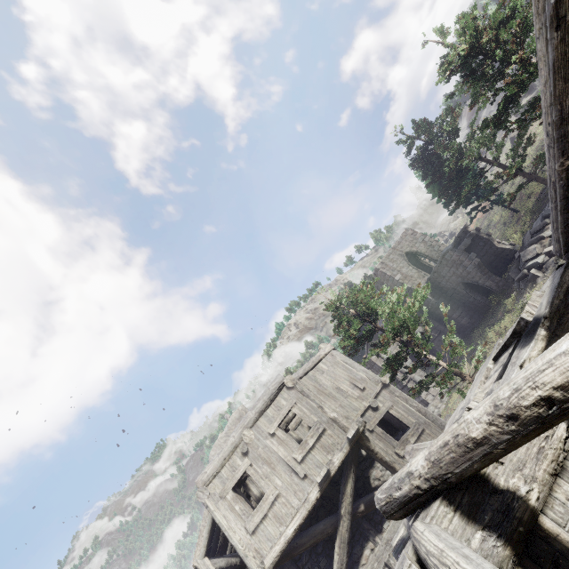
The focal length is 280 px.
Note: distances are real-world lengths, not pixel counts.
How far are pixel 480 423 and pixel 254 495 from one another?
1326 cm

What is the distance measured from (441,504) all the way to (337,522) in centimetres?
756

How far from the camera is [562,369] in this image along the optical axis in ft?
7.23

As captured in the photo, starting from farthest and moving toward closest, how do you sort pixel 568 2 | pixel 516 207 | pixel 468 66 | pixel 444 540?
pixel 516 207 > pixel 468 66 > pixel 568 2 > pixel 444 540

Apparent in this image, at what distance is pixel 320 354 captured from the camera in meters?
12.8

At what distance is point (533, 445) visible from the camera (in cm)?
335

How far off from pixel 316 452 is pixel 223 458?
3.10m

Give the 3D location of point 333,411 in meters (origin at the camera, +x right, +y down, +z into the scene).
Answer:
(1.65, 4.25, 9.54)

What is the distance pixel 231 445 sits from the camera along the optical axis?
9609mm

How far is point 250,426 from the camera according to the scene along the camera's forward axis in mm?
9797

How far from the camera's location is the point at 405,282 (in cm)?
2667

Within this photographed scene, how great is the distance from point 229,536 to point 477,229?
24.9 metres

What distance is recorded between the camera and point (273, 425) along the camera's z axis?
9.62 meters

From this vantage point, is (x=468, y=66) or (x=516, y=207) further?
(x=516, y=207)

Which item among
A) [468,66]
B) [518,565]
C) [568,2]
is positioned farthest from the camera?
[468,66]

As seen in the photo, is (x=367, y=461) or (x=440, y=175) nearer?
(x=367, y=461)

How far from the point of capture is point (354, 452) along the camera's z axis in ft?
29.7

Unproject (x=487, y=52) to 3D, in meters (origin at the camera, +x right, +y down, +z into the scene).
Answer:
(8.13, -9.27, 11.38)

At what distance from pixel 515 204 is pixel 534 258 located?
44.8 feet

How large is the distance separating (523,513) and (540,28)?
17.1ft

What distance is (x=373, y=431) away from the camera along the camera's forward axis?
36.2ft

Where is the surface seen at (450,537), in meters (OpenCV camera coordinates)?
(1.53, 2.34, 2.63)

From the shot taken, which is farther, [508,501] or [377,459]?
[377,459]
